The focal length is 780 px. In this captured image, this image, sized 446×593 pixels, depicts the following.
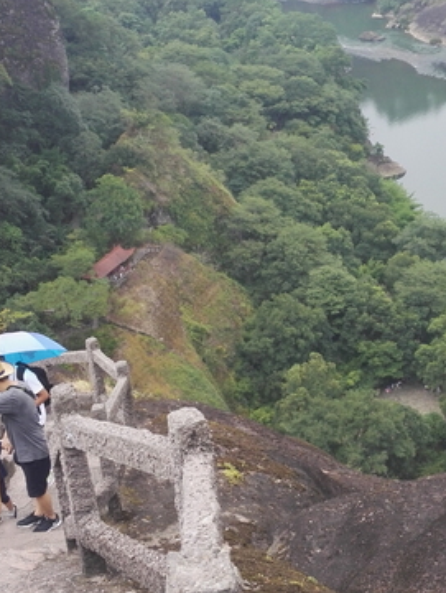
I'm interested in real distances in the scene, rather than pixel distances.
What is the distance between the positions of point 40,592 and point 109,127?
30934 mm

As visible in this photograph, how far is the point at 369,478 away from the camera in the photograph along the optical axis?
1308cm

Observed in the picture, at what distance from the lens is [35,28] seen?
1459 inches

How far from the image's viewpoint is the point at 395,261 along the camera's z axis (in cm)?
3473

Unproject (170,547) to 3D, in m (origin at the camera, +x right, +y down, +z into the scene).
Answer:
(-0.44, 2.13, 6.82)

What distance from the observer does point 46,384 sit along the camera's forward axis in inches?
385

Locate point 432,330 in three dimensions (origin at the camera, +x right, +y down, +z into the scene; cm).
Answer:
(780, 123, 2905)

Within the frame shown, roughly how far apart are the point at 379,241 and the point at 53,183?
16089mm

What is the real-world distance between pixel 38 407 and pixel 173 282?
2002 cm

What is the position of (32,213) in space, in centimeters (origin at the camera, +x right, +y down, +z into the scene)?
(-696, -307, 2868)

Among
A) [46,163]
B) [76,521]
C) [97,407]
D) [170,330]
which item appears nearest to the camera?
[76,521]

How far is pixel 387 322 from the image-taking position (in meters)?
30.1

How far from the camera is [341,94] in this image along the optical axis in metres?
53.6

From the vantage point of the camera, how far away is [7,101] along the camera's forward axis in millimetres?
33212

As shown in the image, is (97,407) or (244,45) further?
(244,45)

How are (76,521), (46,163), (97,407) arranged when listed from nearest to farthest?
1. (76,521)
2. (97,407)
3. (46,163)

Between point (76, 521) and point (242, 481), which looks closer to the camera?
point (76, 521)

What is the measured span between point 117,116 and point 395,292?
15246 millimetres

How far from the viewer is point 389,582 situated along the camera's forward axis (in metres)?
7.59

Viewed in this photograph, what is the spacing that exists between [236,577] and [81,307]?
68.2 ft

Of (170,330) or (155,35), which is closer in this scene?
(170,330)

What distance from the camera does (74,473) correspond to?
22.3 ft

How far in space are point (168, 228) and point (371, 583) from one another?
23964 mm
